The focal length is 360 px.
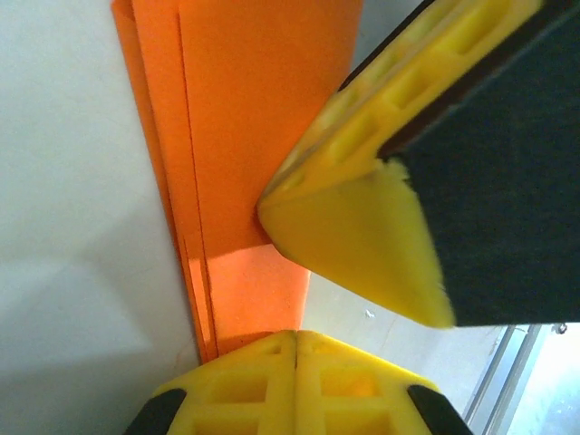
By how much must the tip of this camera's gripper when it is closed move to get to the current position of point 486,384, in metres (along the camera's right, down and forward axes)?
(0.102, 0.054, 0.093)

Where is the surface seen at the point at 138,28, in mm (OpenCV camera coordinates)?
(-27, -33, 62)

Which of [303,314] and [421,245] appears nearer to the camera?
[421,245]

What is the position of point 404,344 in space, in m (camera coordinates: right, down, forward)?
(0.042, 0.048, 0.132)

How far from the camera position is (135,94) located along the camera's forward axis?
64mm

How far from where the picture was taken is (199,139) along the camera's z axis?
0.07 meters

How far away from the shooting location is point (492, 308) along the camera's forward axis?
60mm

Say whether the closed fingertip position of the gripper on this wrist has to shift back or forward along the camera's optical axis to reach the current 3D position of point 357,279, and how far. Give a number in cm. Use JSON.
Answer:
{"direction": "back", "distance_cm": 2.6}

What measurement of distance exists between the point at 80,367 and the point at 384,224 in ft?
0.20

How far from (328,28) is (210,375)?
8.5 cm

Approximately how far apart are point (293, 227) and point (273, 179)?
0.02 meters

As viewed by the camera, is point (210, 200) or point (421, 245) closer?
point (421, 245)

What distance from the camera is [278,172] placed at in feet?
0.27

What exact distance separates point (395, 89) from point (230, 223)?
0.04 metres

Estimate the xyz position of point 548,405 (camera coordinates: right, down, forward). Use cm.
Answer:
(19.1, 13.9, 26.1)

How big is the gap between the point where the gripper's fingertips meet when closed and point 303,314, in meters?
0.009

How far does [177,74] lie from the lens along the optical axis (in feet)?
0.22

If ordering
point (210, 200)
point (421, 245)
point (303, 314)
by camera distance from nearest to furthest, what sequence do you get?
point (421, 245) → point (210, 200) → point (303, 314)

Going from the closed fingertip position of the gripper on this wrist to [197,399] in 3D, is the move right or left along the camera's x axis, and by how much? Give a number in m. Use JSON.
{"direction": "left", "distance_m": 0.018}

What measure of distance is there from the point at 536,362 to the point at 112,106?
281mm

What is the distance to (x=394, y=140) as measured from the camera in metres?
0.05

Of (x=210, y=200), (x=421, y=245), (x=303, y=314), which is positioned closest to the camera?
(x=421, y=245)

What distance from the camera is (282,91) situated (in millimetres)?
83

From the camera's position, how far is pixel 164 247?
72mm

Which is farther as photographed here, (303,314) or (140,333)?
(303,314)

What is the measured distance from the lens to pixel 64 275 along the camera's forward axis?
0.06 meters
